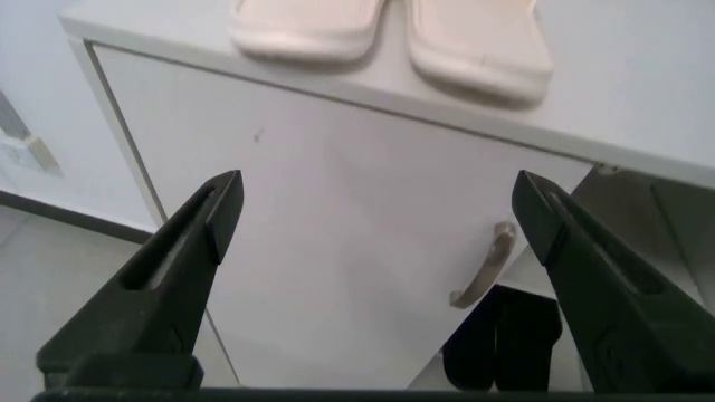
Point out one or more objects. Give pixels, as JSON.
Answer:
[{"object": "door", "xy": [334, 278]}]

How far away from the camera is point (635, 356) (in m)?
0.074

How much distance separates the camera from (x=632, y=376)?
2.90 inches

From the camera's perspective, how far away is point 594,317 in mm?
86

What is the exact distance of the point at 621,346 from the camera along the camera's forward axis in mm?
78

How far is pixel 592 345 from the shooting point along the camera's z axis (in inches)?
3.38
